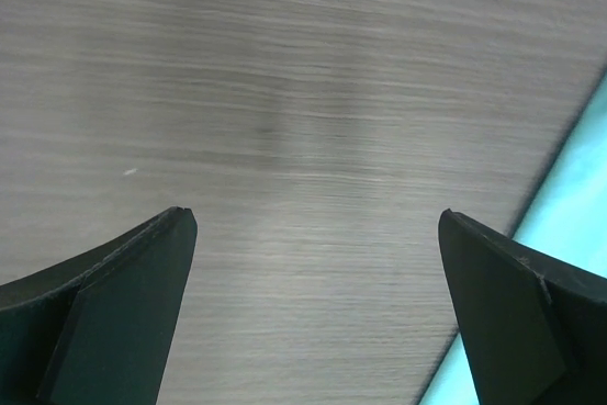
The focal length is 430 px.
What's the range from the camera to the teal cloth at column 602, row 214? Measure in centimetres.
28.7
Tell me the sideways offset of the teal cloth relative to the end effector. Measure in centimetres. Use signs: + is right.
18.9
